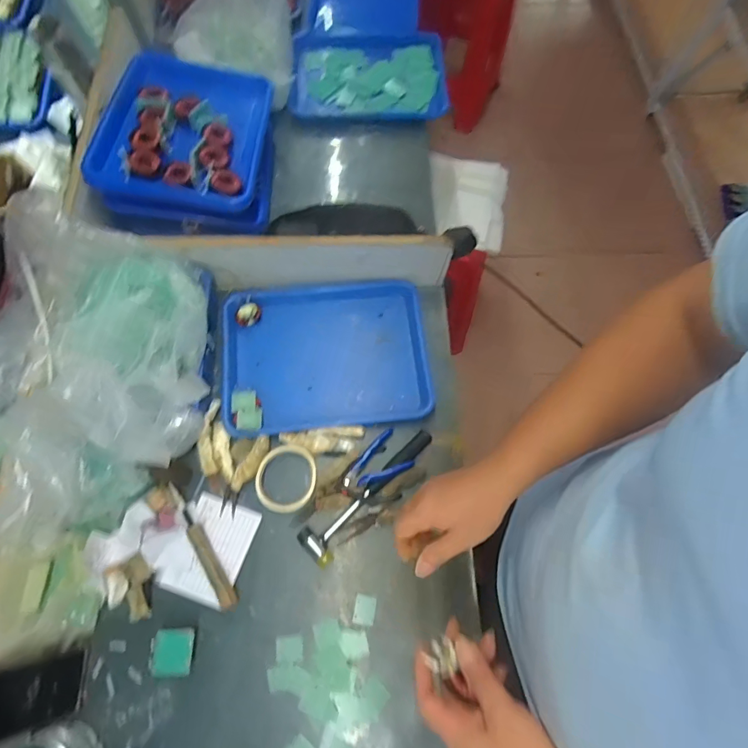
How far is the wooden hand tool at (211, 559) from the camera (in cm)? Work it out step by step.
Opposite edges: (185, 507), (231, 607)
Real span across the line of sight ≈ 15.5 cm
Apparent span = √((231 - 185)² + (607 - 507)²) = 110 px
Focal length ≈ 440 px
Distance = focal length · real span / apparent span = 440 · 15.5 / 110 = 62.0 cm
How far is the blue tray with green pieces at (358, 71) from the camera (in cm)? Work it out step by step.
Opposite edges: (293, 81), (446, 80)
Real span across the line of sight ≈ 33.0 cm
Apparent span = √((446 - 293)² + (81 - 80)²) = 153 px
Distance = focal length · real span / apparent span = 440 · 33.0 / 153 = 94.9 cm
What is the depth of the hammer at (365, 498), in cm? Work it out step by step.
Opposite edges: (424, 430), (310, 556)
Real span across the line of sight ≈ 25.6 cm
Apparent span = √((424 - 310)² + (556 - 430)²) = 170 px
Distance = focal length · real span / apparent span = 440 · 25.6 / 170 = 66.3 cm
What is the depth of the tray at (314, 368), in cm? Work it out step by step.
Opposite edges: (221, 358), (428, 358)
Real span across the line of sight ≈ 34.0 cm
Apparent span = 428 - 221 = 207 px
Distance = focal length · real span / apparent span = 440 · 34.0 / 207 = 72.3 cm
